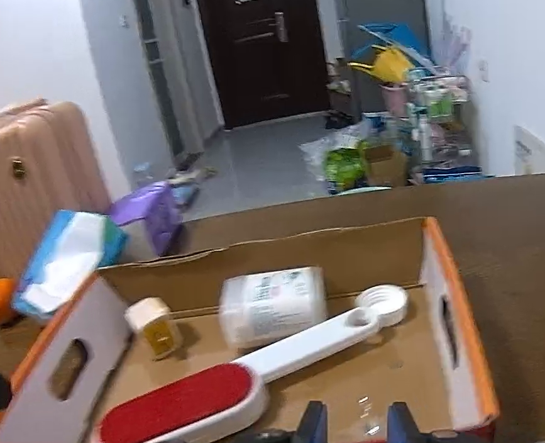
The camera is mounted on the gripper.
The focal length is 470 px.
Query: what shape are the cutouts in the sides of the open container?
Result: they're elongated slots with rounded ends.
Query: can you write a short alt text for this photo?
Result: an open box with an orange rim holds a few small household items on a brown table, with a dark door and some clutter in the background.
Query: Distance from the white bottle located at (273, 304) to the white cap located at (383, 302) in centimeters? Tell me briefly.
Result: My estimate is 9.2 cm.
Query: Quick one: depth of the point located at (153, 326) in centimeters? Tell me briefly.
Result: About 39.6 cm.
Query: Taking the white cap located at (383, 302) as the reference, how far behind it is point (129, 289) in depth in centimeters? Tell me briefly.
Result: Looks like 7.9 cm.
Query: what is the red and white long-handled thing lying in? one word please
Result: box
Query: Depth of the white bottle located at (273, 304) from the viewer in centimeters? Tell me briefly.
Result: About 36.7 cm.
